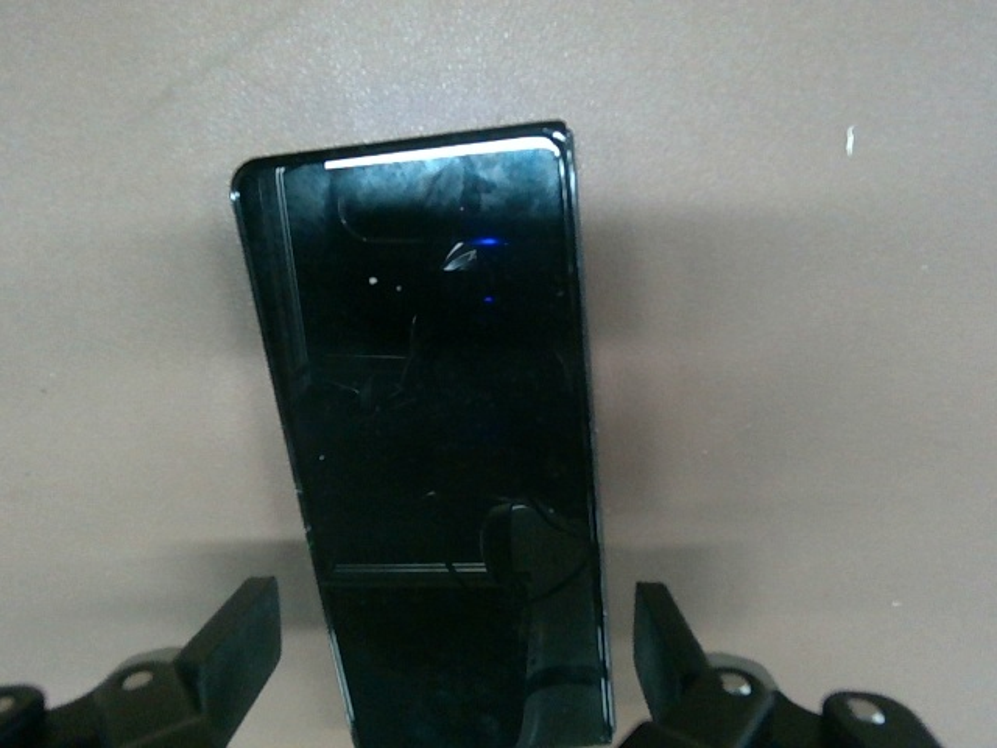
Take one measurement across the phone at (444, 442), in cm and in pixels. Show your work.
True span: about 7.0 cm
Edges: (288, 453), (592, 432)
Span in the image = sqrt((592 - 288)^2 + (453 - 432)^2) = 305 px
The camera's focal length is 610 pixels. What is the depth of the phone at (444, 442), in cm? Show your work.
Depth = focal length * true span / span in the image = 610 * 7.0 / 305 = 14.0 cm
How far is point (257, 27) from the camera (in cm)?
12.2
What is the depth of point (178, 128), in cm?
12.7
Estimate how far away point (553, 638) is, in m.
0.152
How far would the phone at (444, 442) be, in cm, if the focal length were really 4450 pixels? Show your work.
Depth = focal length * true span / span in the image = 4450 * 7.0 / 305 = 102.1 cm
